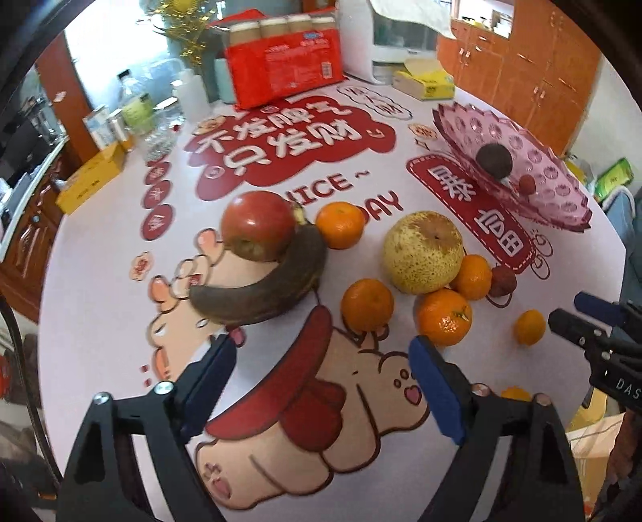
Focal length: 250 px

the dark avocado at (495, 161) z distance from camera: 24.2 cm.
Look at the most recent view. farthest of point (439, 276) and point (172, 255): Point (172, 255).
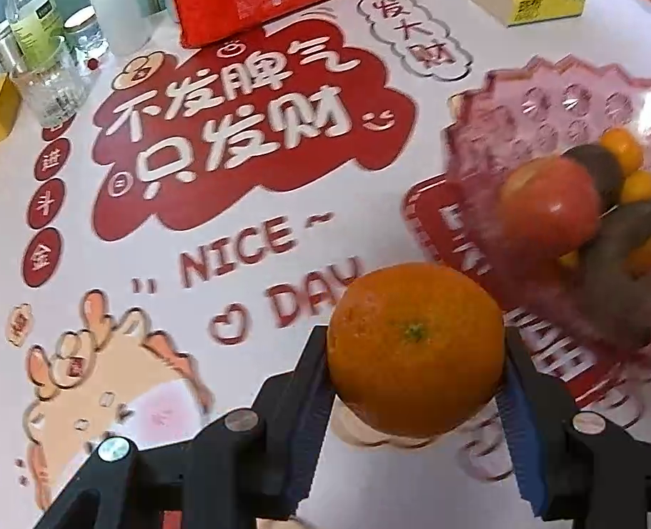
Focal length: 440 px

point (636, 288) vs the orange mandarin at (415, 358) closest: The orange mandarin at (415, 358).
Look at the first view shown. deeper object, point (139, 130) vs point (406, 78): Point (406, 78).
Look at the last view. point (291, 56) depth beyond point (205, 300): 13.3 cm.
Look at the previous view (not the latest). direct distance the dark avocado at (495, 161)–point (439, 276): 22.5 cm.
